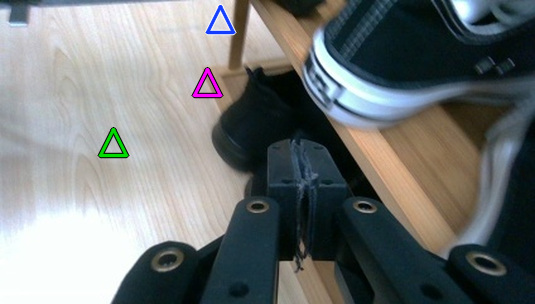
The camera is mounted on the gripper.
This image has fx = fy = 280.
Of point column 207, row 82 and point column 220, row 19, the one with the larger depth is point column 220, row 19.
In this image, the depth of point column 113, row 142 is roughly 33cm.
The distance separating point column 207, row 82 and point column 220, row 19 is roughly 16cm.
